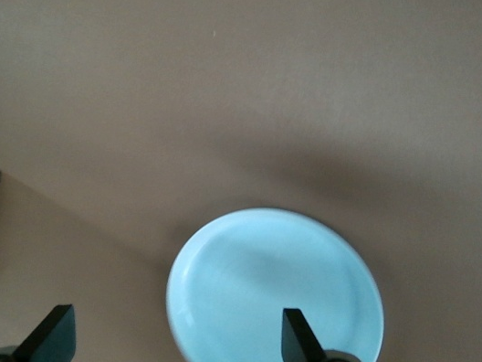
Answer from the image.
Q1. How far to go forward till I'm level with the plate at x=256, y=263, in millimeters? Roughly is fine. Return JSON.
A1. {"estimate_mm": 151}

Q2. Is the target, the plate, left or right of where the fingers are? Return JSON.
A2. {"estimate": "right"}

